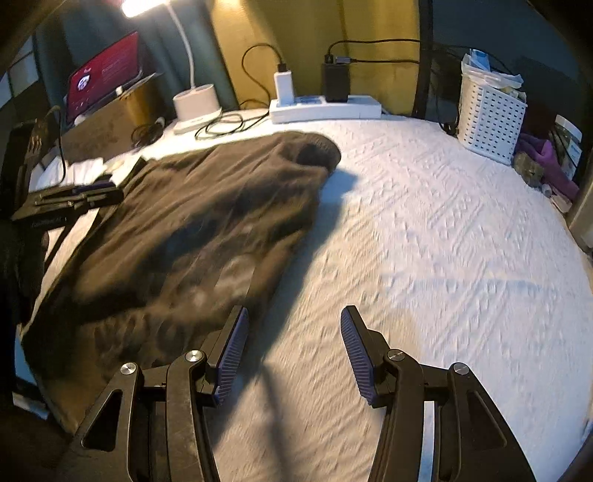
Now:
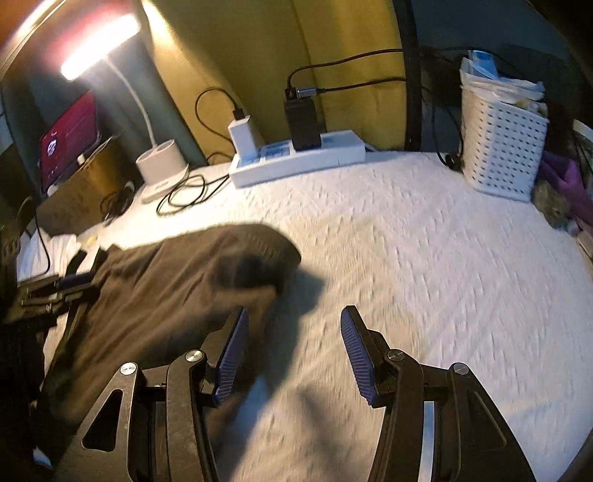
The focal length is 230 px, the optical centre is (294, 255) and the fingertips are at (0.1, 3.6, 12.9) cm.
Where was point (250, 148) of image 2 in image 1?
[289, 95]
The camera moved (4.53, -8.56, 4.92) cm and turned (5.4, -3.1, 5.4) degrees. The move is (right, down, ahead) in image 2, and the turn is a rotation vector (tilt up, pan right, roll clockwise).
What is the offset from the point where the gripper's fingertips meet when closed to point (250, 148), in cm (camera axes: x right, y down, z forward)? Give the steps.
Same point in image 1: (289, 95)
Lens distortion: large, but it has little effect on this depth
Corrected for the turn = (289, 95) rotated by (-5.4, 3.1, -5.4) degrees = (288, 126)
Parallax in x = 288 − 250 = 38 px
Pixels from centre = 288 − 294 = -6 px
Depth = (focal length × move right − pixels from centre × move ahead) ÷ parallax = (230 × 4.53 − (-6) × 4.92) ÷ 38 = (1041.9 − (-29.52)) ÷ 38 = 1071.42 ÷ 38 = 28.2 cm
Right of the camera ≈ -6.0 cm
Down from the camera ≈ -14.3 cm
Offset = (right, down, depth) − fingertips = (-6.0, -14.3, 28.2) − (0.1, 3.6, 12.9) = (-6.1, -17.9, 15.3) cm
Between the fingers? no
